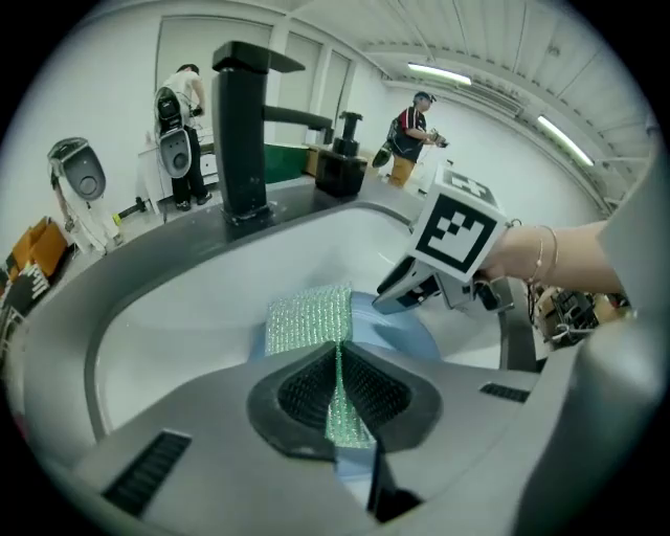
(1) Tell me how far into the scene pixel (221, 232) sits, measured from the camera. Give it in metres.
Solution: 0.150 metres
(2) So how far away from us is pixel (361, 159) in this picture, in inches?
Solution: 9.5 inches
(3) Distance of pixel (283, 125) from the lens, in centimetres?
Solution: 212.9 centimetres
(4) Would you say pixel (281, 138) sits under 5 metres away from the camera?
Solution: yes
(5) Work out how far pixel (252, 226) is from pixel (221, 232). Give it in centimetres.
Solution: 3.6 centimetres
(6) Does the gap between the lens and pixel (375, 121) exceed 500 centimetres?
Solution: no
